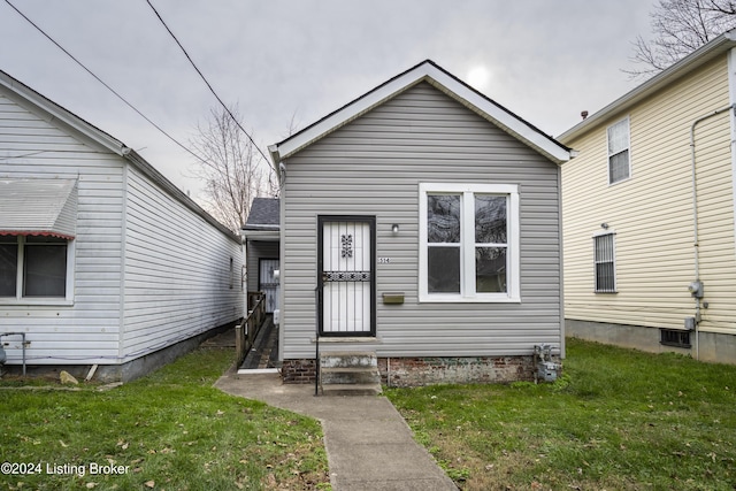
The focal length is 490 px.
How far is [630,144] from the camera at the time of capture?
1242 centimetres

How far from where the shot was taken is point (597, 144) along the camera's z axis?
13.7m

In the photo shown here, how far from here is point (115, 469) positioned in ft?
12.8

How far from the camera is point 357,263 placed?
7.94 m

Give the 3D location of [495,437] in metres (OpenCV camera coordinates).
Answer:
(1.32, 1.99, 5.03)

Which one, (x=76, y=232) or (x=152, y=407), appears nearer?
(x=152, y=407)

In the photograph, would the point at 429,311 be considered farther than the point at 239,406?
Yes

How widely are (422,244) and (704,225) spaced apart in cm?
651

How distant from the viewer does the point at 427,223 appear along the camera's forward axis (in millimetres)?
8031

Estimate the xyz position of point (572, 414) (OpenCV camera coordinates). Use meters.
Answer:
(2.51, 2.07, 5.96)

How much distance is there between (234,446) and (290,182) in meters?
4.40

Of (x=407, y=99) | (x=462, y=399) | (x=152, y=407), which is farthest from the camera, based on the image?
(x=407, y=99)

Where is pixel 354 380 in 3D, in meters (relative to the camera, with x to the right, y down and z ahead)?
(-0.20, 2.01, 7.27)

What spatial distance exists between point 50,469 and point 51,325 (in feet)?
14.8

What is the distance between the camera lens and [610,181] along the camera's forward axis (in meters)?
13.2

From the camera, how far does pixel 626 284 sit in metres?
12.4

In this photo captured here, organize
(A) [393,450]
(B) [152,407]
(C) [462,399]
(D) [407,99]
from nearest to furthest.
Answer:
(A) [393,450]
(B) [152,407]
(C) [462,399]
(D) [407,99]

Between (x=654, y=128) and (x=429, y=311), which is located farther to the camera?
(x=654, y=128)

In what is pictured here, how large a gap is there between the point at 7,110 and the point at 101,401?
5.15 metres

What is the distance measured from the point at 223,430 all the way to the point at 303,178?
4.19 meters

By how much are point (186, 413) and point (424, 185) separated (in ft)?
16.0

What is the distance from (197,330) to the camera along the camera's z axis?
12500 millimetres

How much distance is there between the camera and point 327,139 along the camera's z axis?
25.9 ft
